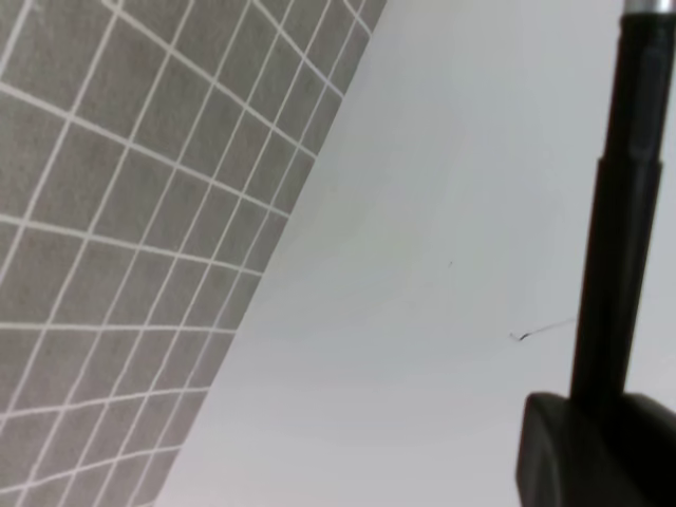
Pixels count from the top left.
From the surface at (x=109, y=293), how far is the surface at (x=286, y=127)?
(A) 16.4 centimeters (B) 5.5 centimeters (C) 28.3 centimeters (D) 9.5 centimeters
A
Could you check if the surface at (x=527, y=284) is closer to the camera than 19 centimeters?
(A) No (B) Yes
A
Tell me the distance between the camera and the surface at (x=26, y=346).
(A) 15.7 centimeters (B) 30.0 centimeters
B
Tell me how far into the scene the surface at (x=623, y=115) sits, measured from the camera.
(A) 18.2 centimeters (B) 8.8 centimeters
B
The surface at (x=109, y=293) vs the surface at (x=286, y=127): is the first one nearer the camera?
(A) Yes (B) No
A
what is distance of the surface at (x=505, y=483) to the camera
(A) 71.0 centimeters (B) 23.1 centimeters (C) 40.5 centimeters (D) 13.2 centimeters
C
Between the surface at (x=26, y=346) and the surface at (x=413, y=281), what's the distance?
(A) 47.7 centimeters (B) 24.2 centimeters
B
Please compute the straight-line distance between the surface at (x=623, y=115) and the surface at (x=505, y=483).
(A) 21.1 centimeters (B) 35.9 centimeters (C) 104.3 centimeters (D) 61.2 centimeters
B
